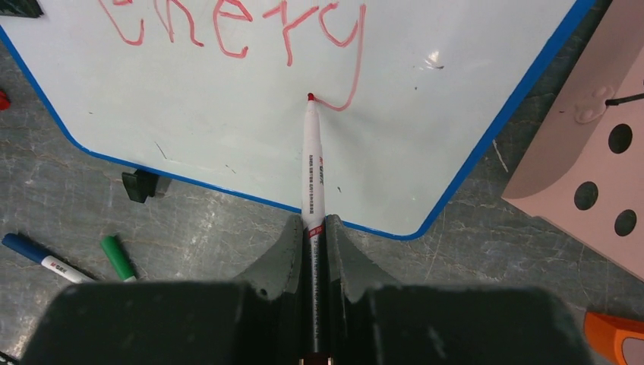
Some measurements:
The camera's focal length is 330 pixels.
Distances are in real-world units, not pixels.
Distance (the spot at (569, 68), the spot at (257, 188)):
28 cm
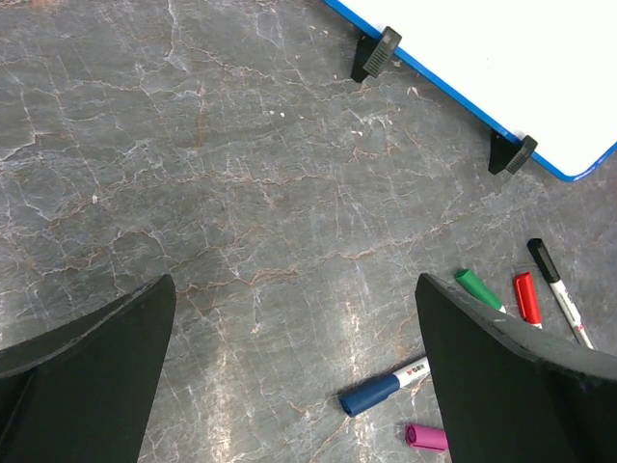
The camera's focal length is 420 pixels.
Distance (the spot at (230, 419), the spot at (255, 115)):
17 cm
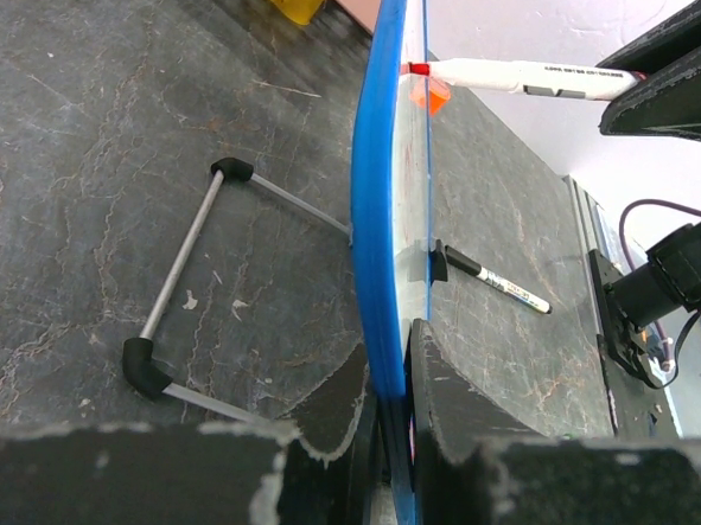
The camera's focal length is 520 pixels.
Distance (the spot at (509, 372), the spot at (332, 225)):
17 cm
